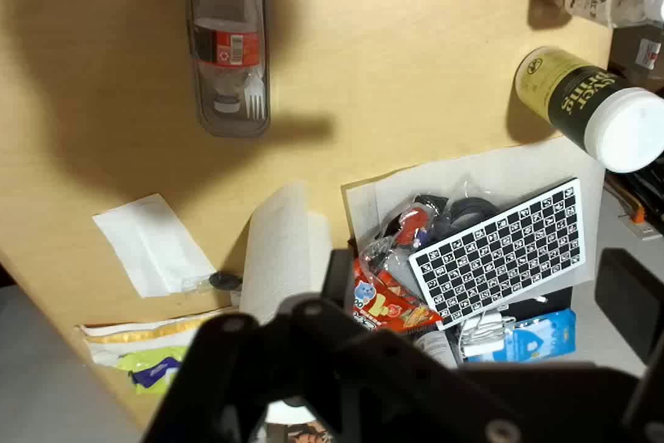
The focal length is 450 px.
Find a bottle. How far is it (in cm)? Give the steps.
Pixel: (226, 26)
Edge pixels: (193, 69), (266, 65)
Size in pixels = √((266 − 193)² + (69 − 65)²) = 73 px
True size ≈ 7.6 cm
Depth = focal length × true size / size in pixels = 450 × 7.6 / 73 = 46.8 cm
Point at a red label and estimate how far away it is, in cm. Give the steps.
Pixel: (237, 53)
Edge pixels: (215, 49), (259, 49)
Size in pixels = 259 − 215 = 44 px
True size ≈ 4.6 cm
Depth = focal length × true size / size in pixels = 450 × 4.6 / 44 = 47.0 cm
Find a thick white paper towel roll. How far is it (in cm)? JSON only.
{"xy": [289, 240], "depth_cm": 58.4}
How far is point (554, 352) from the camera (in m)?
0.902
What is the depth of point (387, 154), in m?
0.649
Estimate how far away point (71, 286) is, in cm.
67.1
